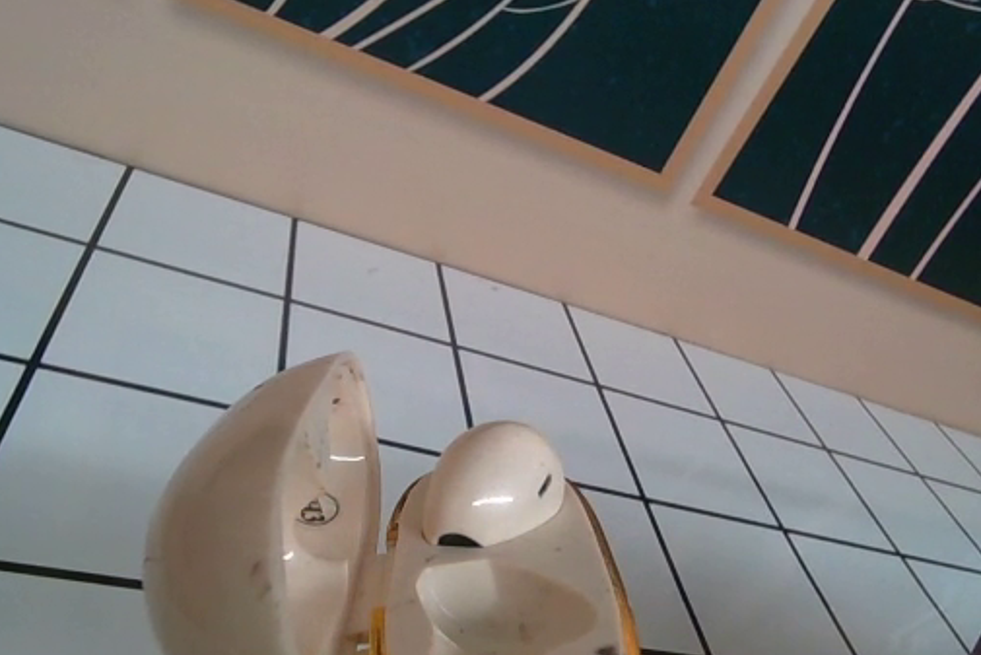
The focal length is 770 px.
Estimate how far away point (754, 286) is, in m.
0.58
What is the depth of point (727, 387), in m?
0.58
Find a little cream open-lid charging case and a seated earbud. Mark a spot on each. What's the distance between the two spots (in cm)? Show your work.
Little cream open-lid charging case: pixel (490, 611), depth ≈ 7.3 cm
Seated earbud: pixel (498, 482), depth ≈ 8.2 cm
Gap across the image ≈ 1.2 cm
Depth gap = 8.2 − 7.3 = 0.9 cm
Distance = √(gap across the image² + depth gap²) = √(1.2² + 0.9²) = 1.5 cm
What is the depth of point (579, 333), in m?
0.54
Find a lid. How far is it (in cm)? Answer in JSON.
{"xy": [265, 527], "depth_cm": 5.7}
